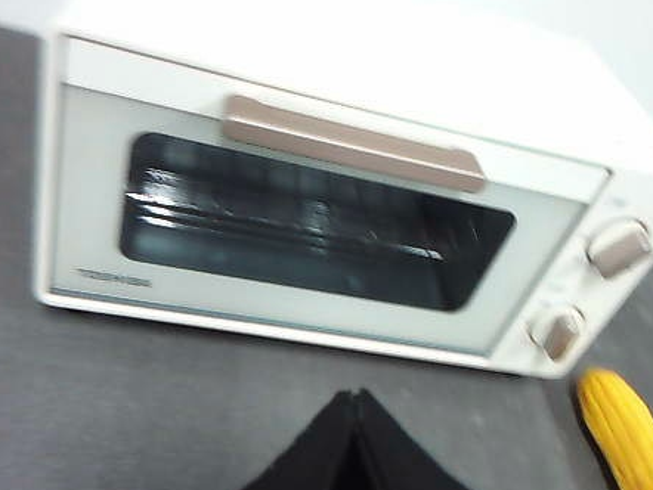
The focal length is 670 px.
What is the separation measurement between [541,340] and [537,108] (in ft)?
0.521

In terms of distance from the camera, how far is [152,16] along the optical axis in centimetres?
33.6

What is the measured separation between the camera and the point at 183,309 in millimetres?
420

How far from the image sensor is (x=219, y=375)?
433 mm

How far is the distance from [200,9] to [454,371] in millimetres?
304

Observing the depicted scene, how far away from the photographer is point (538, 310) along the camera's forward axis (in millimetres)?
435

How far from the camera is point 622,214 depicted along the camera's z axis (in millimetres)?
386

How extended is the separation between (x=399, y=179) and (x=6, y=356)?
0.253m

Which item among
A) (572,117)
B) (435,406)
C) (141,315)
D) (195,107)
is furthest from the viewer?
(435,406)

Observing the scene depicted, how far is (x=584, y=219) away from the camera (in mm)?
387

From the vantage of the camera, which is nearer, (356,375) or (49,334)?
(49,334)

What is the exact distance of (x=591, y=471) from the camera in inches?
18.08

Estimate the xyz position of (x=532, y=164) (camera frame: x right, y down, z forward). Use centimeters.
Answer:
(11.2, -4.4, 36.3)

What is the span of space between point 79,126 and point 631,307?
1.719 feet

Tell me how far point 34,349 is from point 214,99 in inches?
7.77

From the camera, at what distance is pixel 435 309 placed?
0.436 m

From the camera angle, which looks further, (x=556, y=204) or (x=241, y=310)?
(x=241, y=310)

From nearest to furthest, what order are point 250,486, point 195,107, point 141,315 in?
point 250,486, point 195,107, point 141,315

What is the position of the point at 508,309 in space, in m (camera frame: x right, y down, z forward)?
(0.120, 0.042, 0.437)

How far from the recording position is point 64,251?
385 millimetres

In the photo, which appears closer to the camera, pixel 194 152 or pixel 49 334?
pixel 194 152

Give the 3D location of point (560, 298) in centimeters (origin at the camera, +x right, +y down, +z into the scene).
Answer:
(15.2, 3.5, 42.8)
